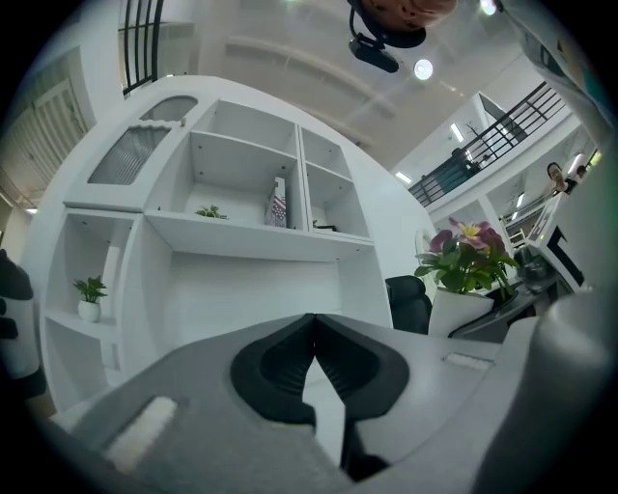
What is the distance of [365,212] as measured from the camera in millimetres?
585

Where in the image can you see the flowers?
(467, 255)

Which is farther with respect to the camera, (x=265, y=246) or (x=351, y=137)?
(x=351, y=137)

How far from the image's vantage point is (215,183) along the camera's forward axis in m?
0.541

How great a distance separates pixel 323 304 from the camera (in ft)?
2.032

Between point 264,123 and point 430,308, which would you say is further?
point 430,308

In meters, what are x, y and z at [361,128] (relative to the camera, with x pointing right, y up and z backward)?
(1.677, 3.725, -3.821)

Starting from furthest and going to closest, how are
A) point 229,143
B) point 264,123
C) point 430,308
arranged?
1. point 430,308
2. point 264,123
3. point 229,143

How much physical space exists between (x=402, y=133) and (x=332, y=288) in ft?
16.902

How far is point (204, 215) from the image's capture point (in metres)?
0.346

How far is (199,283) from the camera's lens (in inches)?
17.17

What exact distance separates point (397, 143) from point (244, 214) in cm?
520.2

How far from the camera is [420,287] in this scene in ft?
2.633

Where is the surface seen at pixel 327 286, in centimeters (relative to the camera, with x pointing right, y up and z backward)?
(8.6, -19.6, -66.3)

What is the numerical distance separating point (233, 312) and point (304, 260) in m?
0.359

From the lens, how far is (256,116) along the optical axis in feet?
1.763

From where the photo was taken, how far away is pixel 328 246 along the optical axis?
1.601 ft

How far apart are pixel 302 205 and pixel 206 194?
16.95 inches
